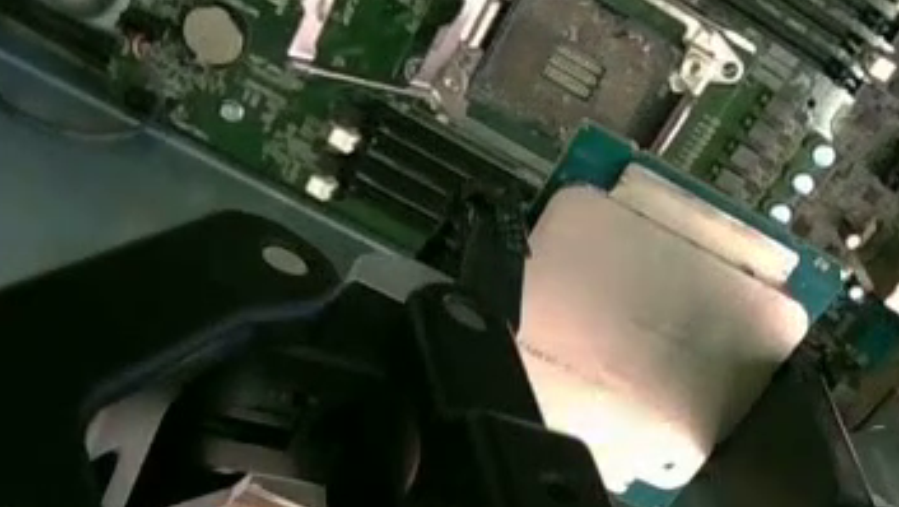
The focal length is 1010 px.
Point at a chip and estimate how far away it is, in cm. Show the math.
Location: (658, 337)
Opposite edges: (528, 249), (756, 398)
Size in pixels = √((756 − 528)² + (398 − 249)²) = 272 px
Physical size ≈ 4.2 cm
Depth = focal length × physical size ÷ size in pixels = 1010 × 4.2 ÷ 272 = 15.6 cm
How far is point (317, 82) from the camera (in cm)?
35.7
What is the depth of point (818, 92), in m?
0.357
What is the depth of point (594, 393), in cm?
15.3
